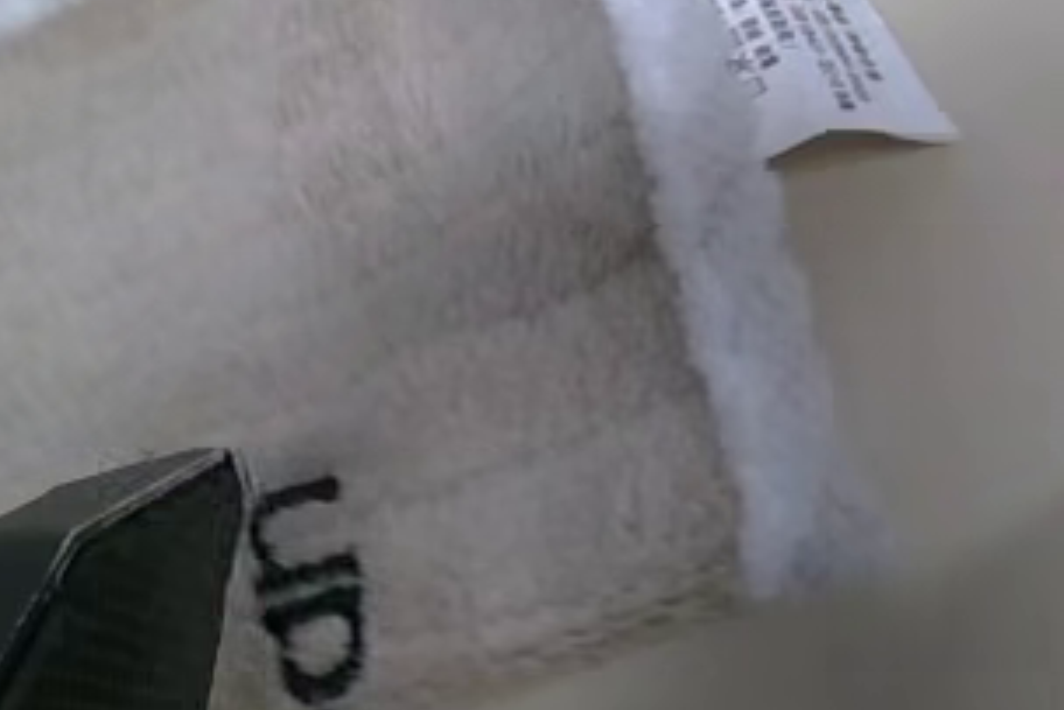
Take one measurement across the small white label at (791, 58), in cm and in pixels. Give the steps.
Actual size ≈ 1.3 cm
Edges: (741, 77), (886, 25)
Apparent size = √((886 - 741)² + (77 - 25)²) = 154 px
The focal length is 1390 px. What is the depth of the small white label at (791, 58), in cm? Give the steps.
Distance from the camera = focal length × actual size / apparent size = 1390 × 1.3 / 154 = 11.7 cm
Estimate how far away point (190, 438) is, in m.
0.121
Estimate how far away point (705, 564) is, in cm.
10.5
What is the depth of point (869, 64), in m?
0.118
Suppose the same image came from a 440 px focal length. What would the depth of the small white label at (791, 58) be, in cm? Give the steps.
Distance from the camera = focal length × actual size / apparent size = 440 × 1.3 / 154 = 3.7 cm
